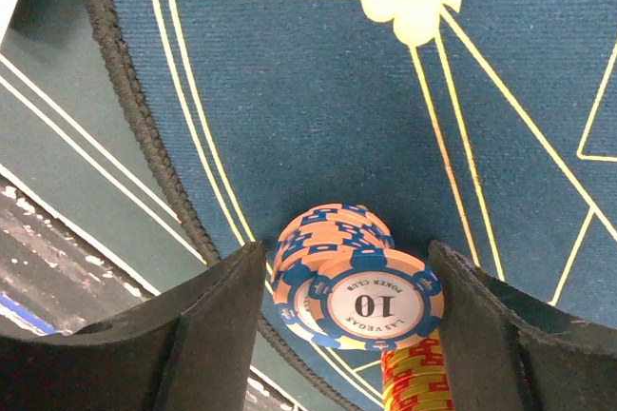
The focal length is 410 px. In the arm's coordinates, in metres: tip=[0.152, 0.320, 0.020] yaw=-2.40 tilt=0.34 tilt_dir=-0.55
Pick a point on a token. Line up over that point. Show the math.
Token: pixel (375, 303)
Where the gripper would land: (343, 272)
Offset right in the picture ≈ 0.012 m
Offset up in the picture ≈ 0.010 m (measured parallel to the ground, though from here the point appears below the landing spot)
Picture right, in the arm's axes = (cos(yaw), sin(yaw)) = (cos(-2.40), sin(-2.40)) = (-0.737, -0.675)
Picture up, in the arm's axes = (-sin(yaw), cos(yaw)) = (0.675, -0.737)
Move = offset right × picture right + offset up × picture up = 0.012 × (-0.737, -0.675) + 0.010 × (0.675, -0.737) = (-0.002, -0.015) m
Target = tip + move = (0.152, 0.320) + (-0.002, -0.015) = (0.150, 0.305) m
Length of the move = √((-0.002)² + (-0.015)²) = 0.015 m
Already lined up (within 0.02 m)? 0.015 < 0.02, so yes
